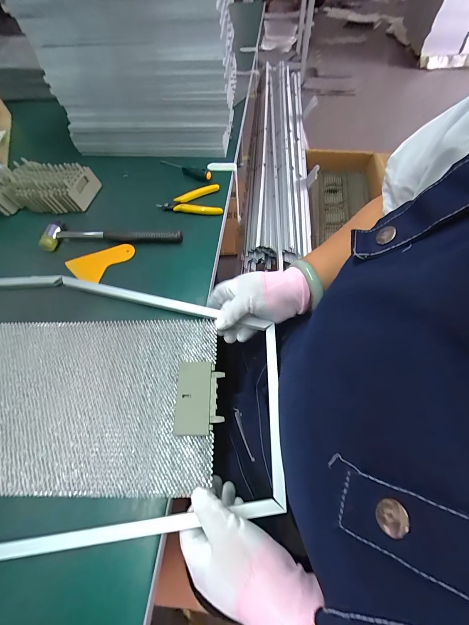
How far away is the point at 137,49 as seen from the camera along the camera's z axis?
1.512 ft

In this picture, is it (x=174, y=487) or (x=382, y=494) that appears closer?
(x=382, y=494)

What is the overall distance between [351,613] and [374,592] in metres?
0.01

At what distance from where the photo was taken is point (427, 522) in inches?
4.54

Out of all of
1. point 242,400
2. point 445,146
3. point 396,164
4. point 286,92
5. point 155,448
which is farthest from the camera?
point 286,92

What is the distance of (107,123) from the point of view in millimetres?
552

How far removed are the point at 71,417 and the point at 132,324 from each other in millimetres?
131

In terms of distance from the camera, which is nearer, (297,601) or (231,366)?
(297,601)

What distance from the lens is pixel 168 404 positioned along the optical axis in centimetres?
32.6

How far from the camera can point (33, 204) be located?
1.648ft

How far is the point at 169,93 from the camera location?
0.49 metres

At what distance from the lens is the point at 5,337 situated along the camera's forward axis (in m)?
0.37

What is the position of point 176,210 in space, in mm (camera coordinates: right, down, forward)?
(-109, -190, 502)

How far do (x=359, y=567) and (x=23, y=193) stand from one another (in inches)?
26.01

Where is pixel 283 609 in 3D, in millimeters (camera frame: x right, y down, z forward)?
(35, 214, 194)

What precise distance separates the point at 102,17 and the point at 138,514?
28.60 inches

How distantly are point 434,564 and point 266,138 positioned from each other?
3.193 feet

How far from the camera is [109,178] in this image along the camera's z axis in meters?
0.58

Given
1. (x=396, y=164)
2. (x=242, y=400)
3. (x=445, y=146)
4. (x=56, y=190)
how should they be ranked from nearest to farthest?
(x=445, y=146) < (x=396, y=164) < (x=242, y=400) < (x=56, y=190)

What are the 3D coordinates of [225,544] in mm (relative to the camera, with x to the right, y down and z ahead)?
(-7, 194, 225)

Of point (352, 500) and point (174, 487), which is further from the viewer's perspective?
point (174, 487)

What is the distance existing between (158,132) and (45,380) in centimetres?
50.8

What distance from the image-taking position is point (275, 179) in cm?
74.1
